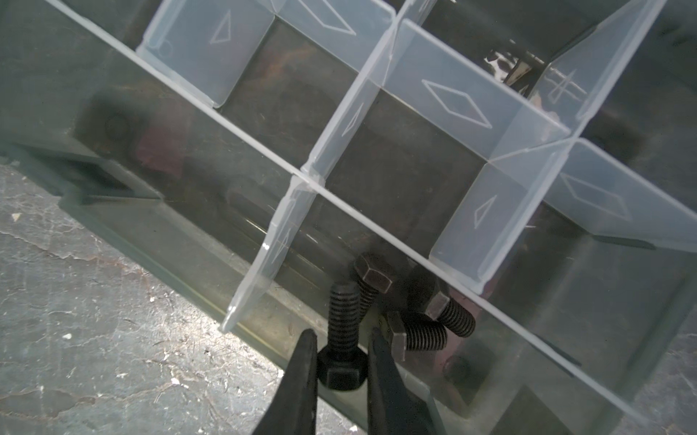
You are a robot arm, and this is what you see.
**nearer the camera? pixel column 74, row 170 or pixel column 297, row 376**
Pixel column 297, row 376.

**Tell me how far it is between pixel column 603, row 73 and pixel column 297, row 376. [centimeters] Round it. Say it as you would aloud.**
Fourteen centimetres.

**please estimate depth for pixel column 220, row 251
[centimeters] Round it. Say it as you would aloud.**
Fourteen centimetres.

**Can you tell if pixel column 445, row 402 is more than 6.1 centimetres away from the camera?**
Yes.

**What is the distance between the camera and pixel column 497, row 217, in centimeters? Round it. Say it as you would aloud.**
Ten centimetres.

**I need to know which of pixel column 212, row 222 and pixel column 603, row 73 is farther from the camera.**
Pixel column 212, row 222.

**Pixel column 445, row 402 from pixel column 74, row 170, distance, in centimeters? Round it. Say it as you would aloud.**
Twenty-two centimetres.

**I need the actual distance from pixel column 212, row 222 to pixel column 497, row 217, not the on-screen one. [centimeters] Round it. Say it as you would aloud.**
Fifteen centimetres.

